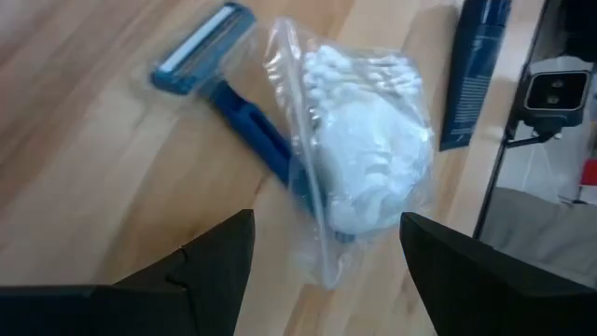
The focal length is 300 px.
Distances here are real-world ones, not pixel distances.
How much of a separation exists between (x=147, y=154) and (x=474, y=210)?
272 mm

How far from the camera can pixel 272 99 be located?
12.0cm

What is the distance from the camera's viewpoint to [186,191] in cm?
10.2

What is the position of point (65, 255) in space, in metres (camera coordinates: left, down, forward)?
(0.065, 0.023, 0.083)

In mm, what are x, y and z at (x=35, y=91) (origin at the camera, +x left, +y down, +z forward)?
(67, -20, 75)

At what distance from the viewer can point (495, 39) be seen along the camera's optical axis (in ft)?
0.639

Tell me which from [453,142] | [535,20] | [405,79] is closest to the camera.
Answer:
[405,79]

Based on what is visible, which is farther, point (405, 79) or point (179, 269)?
point (405, 79)

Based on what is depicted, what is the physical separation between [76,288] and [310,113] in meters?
0.086

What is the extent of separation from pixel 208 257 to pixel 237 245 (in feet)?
0.052

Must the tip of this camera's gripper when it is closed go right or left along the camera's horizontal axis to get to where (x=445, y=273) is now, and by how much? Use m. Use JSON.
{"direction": "right", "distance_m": 0.028}

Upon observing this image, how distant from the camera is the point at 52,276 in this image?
3.21 inches

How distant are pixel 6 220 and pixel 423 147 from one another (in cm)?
15.1

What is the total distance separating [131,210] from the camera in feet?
0.302

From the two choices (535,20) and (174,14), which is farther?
(535,20)

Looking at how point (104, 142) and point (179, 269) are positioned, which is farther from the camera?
point (104, 142)

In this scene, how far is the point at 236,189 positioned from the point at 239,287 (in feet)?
0.124

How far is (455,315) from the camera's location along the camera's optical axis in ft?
0.247

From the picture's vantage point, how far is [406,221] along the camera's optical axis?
10.2 cm

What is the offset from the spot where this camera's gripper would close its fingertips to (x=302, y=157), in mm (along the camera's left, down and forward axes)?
(10, -24, 3)

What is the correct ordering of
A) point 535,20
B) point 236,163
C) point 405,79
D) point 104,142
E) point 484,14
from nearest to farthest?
point 104,142 < point 236,163 < point 405,79 < point 484,14 < point 535,20

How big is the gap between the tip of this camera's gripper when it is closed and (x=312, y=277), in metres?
0.050

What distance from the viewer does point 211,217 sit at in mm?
109

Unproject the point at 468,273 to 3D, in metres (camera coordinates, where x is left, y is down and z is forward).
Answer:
(-0.039, 0.024, 0.070)

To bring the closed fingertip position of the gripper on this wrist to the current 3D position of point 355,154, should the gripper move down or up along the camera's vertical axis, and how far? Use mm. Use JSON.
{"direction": "up", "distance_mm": 25}

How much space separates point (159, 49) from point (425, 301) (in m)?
0.111

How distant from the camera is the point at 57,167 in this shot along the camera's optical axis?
79 mm
